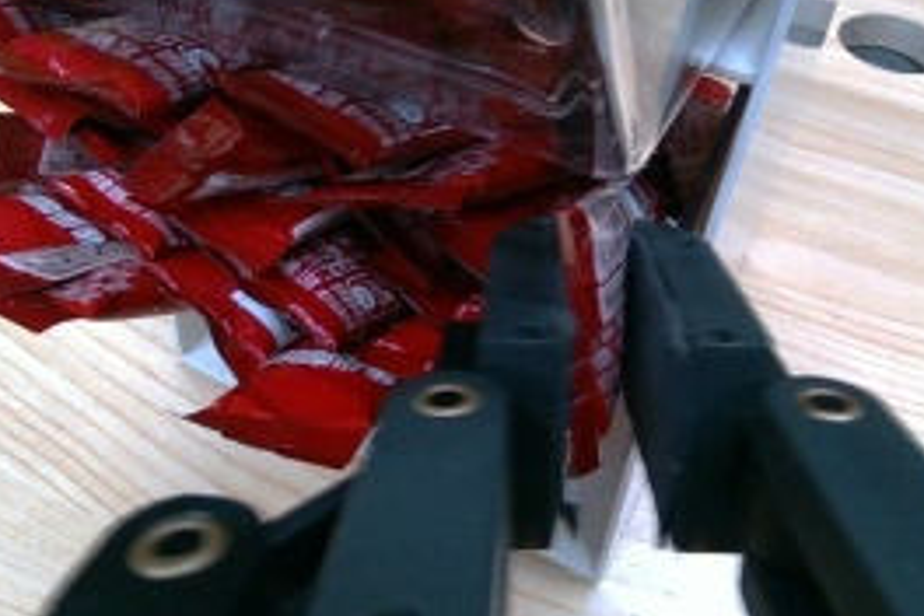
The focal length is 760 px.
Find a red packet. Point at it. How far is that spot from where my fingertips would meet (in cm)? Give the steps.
Where the fingertips would meet: at (590, 303), depth ≈ 11.2 cm
Red packet: at (376, 131), depth ≈ 9.6 cm
Ahead = object depth - fingertip depth = 9.6 - 11.2 = -1.6 cm
Right of the fingertips ≈ -2.8 cm
Down from the fingertips ≈ -2.3 cm
Distance = sqrt(ahead^2 + right^2 + down^2) = sqrt((-1.6)^2 + (-2.8)^2 + (-2.3)^2) = 4.0 cm
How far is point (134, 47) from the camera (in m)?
0.103
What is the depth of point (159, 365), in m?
0.227
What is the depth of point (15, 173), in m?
0.145
